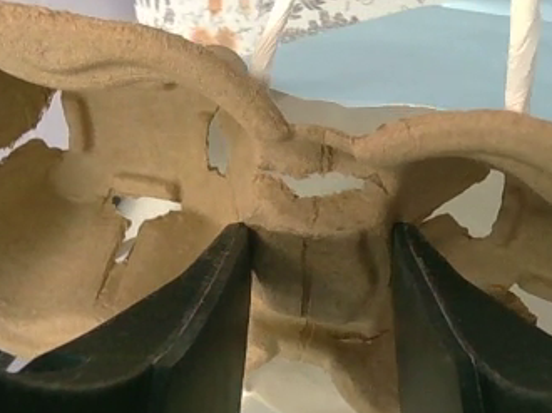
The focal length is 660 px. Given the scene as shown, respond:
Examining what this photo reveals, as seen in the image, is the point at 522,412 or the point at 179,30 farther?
the point at 179,30

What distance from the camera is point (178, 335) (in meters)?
0.087

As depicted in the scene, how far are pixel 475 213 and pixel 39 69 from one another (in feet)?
0.341

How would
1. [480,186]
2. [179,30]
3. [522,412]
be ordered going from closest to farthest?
[522,412], [480,186], [179,30]

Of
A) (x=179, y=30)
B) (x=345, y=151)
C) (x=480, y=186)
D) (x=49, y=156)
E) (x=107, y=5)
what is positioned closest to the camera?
(x=345, y=151)

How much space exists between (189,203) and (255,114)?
5.4cm

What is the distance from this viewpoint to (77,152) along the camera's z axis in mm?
180

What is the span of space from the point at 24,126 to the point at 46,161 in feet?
0.041

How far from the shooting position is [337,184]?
135mm

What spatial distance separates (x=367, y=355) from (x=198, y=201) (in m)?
0.058

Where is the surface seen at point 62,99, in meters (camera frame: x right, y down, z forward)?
(-0.053, -0.027, 0.168)

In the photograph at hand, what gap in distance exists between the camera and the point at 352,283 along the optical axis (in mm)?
146

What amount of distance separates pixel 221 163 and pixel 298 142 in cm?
3.7

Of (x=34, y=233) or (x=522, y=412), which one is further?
(x=34, y=233)

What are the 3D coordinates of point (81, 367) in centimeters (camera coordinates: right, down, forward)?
(-2.1, 1.7, 7.4)

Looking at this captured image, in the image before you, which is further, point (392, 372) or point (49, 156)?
point (49, 156)

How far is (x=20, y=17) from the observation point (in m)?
0.130

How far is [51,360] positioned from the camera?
7.7 cm

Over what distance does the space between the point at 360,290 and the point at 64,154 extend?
0.090 metres

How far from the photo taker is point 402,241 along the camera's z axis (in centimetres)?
13.0

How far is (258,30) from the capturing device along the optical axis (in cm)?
58.4

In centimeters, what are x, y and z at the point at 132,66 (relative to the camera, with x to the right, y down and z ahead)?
(-2.9, -2.8, 13.3)

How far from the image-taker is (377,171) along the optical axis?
0.131 metres
